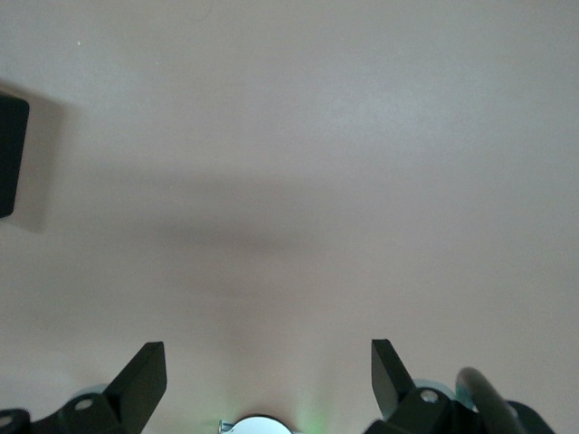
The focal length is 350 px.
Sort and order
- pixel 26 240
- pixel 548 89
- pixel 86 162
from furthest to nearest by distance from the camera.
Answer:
pixel 26 240 > pixel 86 162 > pixel 548 89

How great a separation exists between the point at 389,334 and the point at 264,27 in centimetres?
57.9

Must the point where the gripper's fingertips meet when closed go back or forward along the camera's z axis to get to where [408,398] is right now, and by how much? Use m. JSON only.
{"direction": "back", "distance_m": 0.055}

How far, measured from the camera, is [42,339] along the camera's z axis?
0.72 m

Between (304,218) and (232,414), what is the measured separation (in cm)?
44.6

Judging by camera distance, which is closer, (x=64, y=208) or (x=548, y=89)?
(x=548, y=89)

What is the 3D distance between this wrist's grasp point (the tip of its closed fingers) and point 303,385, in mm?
598

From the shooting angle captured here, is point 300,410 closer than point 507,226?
No

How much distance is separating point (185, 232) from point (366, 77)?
1.363ft

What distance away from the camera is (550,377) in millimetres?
645

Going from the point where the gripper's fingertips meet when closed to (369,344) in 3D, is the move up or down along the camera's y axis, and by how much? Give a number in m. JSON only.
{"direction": "down", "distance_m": 0.179}

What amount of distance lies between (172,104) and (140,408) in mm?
561

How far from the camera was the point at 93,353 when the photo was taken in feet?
2.37

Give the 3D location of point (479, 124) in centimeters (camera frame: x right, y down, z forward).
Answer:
(30.4, -15.2, 56.2)

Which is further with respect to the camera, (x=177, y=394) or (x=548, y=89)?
(x=177, y=394)

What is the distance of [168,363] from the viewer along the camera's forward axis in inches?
27.88

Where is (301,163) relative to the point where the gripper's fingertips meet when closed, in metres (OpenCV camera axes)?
(0.028, -0.154, 0.436)

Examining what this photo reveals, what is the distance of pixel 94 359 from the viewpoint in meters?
0.72

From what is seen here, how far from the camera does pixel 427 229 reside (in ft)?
1.99

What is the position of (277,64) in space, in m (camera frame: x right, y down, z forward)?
(-0.024, -0.251, 0.569)

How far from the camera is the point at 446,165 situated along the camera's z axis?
0.58m

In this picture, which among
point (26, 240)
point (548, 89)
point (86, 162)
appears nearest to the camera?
point (548, 89)

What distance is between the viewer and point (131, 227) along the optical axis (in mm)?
652

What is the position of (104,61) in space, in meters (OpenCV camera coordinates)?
(-0.319, -0.268, 0.590)

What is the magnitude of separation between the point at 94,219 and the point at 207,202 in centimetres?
22.4

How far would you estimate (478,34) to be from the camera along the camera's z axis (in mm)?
534

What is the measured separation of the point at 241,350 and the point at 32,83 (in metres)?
0.62
